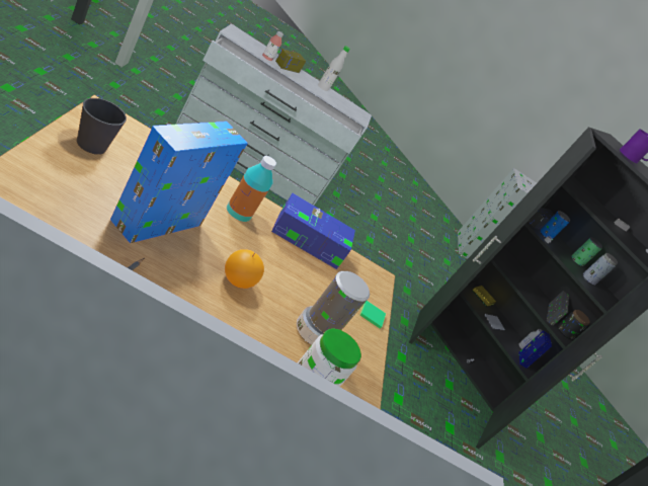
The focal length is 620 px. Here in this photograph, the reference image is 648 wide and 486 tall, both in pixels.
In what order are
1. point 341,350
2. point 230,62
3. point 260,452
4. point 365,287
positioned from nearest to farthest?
point 260,452, point 341,350, point 365,287, point 230,62

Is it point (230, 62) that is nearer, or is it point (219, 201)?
point (219, 201)

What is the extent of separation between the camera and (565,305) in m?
2.691

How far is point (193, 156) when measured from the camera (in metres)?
1.073

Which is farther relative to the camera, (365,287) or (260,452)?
(365,287)

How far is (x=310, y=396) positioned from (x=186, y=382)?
144mm

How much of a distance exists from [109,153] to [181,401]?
74.0cm

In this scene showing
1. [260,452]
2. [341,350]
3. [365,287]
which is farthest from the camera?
[365,287]

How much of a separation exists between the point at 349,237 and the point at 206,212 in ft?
1.163

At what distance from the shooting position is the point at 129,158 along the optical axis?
1323 mm

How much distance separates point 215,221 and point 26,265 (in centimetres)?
67.3

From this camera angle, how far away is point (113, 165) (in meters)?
1.278

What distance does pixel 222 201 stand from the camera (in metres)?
1.388

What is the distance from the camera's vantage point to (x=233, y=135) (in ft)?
3.818

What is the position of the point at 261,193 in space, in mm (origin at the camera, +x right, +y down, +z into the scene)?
(-134, -106, 1334)

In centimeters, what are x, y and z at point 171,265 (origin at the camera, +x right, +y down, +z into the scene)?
(-28.4, 4.2, 115.2)

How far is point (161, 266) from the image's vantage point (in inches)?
44.73

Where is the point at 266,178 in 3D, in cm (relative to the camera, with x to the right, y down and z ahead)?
(-12.2, -13.7, 131.9)

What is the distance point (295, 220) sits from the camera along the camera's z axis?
137.9 cm

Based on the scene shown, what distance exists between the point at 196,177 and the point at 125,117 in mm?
259

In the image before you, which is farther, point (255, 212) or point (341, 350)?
point (255, 212)

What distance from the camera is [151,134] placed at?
1046mm

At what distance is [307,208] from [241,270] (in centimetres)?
32.4
